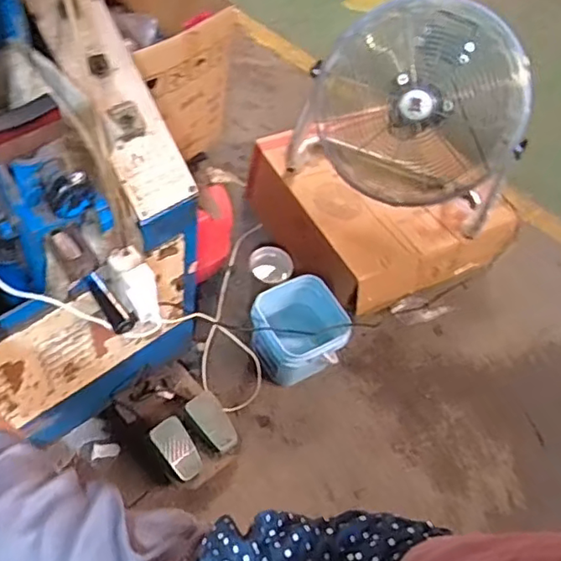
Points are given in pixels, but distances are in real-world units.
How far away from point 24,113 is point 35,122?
0.013 m

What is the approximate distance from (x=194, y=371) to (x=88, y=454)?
1.098 feet

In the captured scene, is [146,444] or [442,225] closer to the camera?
[146,444]

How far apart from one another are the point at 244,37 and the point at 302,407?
181.3 centimetres

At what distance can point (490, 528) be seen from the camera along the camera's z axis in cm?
148.9

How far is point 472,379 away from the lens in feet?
5.571

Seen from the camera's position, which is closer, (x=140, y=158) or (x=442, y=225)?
(x=140, y=158)

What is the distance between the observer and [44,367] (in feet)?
3.449

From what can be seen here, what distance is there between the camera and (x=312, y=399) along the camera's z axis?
5.173ft

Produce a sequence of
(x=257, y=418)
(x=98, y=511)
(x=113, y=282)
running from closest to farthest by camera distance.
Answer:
(x=98, y=511), (x=113, y=282), (x=257, y=418)

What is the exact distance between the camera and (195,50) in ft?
4.230

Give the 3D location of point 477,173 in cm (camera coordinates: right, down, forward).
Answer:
(54.4, -29.9, 168.2)

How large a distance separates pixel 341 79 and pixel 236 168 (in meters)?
0.540

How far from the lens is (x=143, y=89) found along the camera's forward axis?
39.40 inches

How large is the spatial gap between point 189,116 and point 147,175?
437 millimetres

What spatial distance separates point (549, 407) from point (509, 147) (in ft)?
2.421

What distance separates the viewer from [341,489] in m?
1.459

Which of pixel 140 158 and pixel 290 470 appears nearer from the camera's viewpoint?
pixel 140 158

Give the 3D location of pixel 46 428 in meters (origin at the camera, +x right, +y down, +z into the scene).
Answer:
(-0.528, 0.333, 1.268)

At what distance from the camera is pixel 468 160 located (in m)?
1.691

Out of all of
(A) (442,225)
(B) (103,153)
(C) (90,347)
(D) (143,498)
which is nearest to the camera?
(B) (103,153)

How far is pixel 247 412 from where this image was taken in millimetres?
1533

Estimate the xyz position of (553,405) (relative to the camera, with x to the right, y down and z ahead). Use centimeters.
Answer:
(76.6, 35.4, 172.0)
